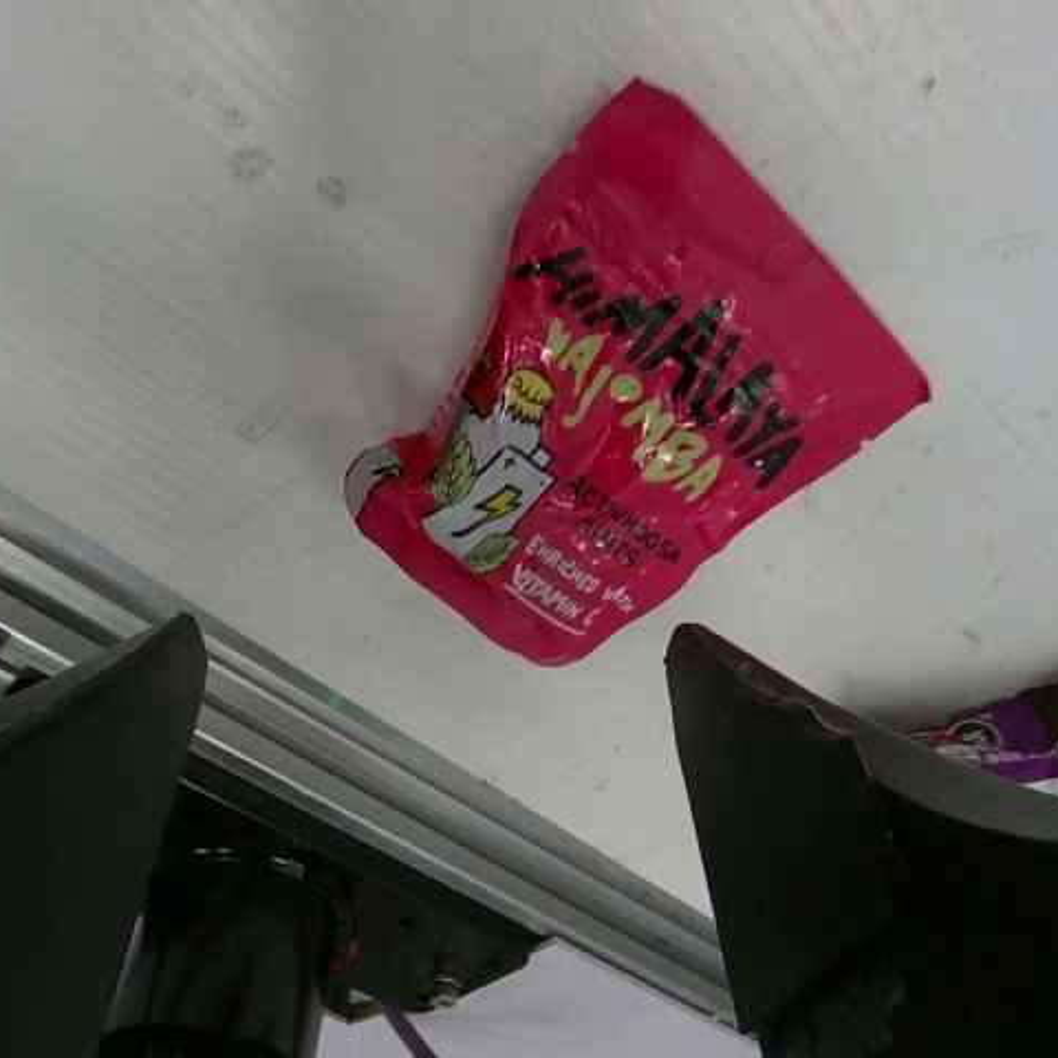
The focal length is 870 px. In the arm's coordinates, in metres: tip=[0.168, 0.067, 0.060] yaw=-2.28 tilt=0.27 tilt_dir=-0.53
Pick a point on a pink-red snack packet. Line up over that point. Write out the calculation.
Pink-red snack packet: pixel (677, 364)
Going straight down, the gripper lands at: (447, 537)
Gap right in the picture ≈ 0.044 m
Gap up in the picture ≈ 0.032 m
Picture right, in the arm's axes = (cos(yaw), sin(yaw)) = (cos(-2.28), sin(-2.28)) = (-0.651, -0.759)
Picture up, in the arm's axes = (-sin(yaw), cos(yaw)) = (0.759, -0.651)
Move = gap right × picture right + gap up × picture up = 0.044 × (-0.651, -0.759) + 0.032 × (0.759, -0.651) = (-0.004, -0.054) m
Goal = tip + move = (0.168, 0.067) + (-0.004, -0.054) = (0.164, 0.013) m
Length of the move = √((-0.004)² + (-0.054)²) = 0.054 m
Lined up before the move (within 0.02 m)? 0.054 ≥ 0.02, so no
